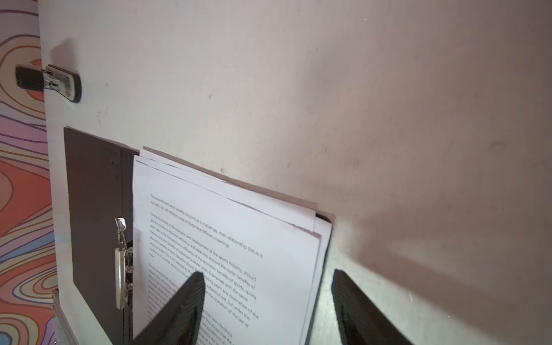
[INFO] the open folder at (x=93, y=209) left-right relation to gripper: left
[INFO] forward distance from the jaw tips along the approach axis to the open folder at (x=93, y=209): 20.0 centimeters
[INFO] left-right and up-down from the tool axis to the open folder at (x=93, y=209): left by 28.3 centimeters, down by 10.8 centimeters
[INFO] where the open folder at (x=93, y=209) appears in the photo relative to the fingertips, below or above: above
